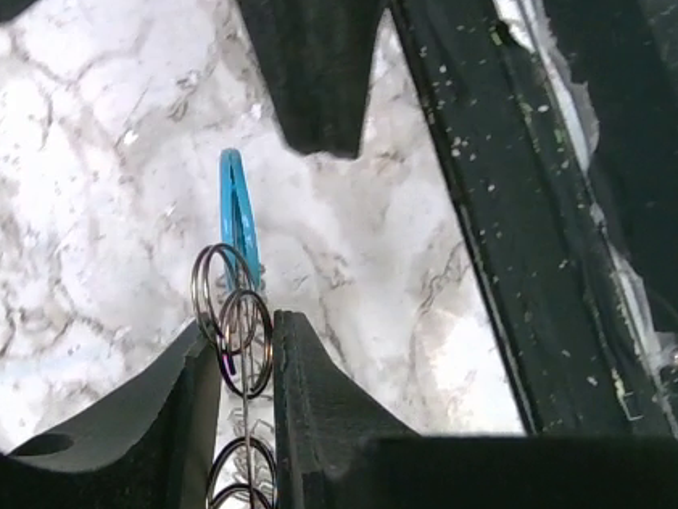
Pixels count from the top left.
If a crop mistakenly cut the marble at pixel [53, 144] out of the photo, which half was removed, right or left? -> left
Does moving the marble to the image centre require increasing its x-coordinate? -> yes
